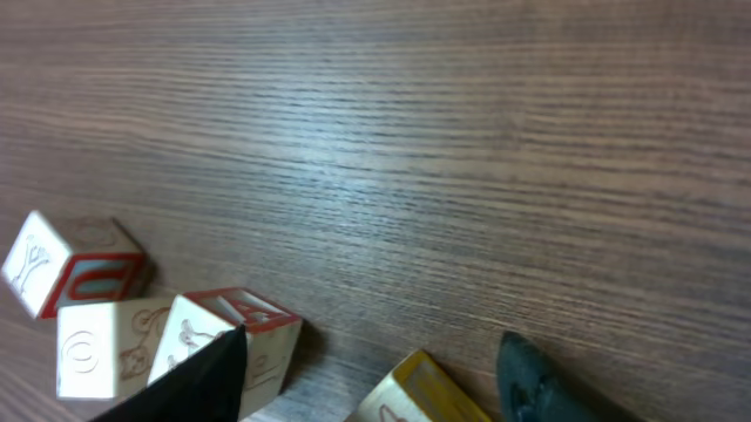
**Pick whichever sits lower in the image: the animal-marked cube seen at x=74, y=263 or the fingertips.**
the fingertips

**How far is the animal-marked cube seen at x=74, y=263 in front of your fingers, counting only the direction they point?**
approx. 43 millimetres

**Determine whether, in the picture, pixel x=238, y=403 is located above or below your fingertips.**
below

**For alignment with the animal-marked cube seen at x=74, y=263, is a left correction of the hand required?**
yes

